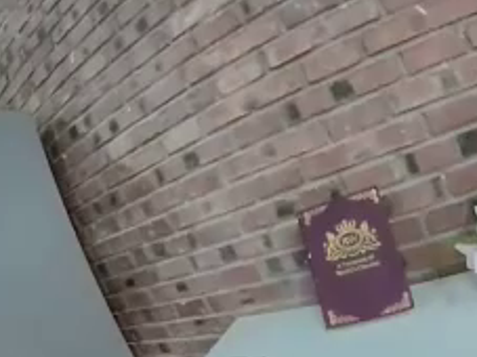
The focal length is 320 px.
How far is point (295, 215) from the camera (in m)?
0.650
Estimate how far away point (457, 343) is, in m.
0.370
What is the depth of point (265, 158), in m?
0.647
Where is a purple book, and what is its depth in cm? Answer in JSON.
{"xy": [358, 267], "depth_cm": 52.1}
